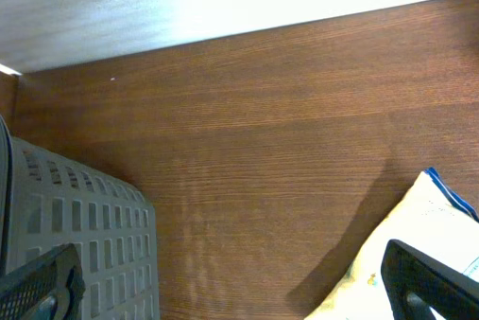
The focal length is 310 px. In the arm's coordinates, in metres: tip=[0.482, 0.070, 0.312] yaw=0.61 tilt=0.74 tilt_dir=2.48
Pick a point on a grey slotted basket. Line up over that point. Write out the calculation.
Grey slotted basket: pixel (76, 206)
Going straight down, the gripper lands at: (296, 235)
Error right in the image ≈ -0.195 m
Error up in the image ≈ 0.026 m
Image right, in the arm's axes = (cos(yaw), sin(yaw)) = (cos(0.61), sin(0.61)) = (0.820, 0.573)
Image up, in the arm's axes = (-sin(yaw), cos(yaw)) = (-0.573, 0.820)
Move = error right × image right + error up × image up = -0.195 × (0.820, 0.573) + 0.026 × (-0.573, 0.820) = (-0.175, -0.090) m
Goal = tip + move = (0.482, 0.070) + (-0.175, -0.090) = (0.307, -0.020) m
Distance to move = √((-0.175)² + (-0.090)²) = 0.197 m
Lined up to begin with (within 0.02 m)? 0.197 ≥ 0.02, so no
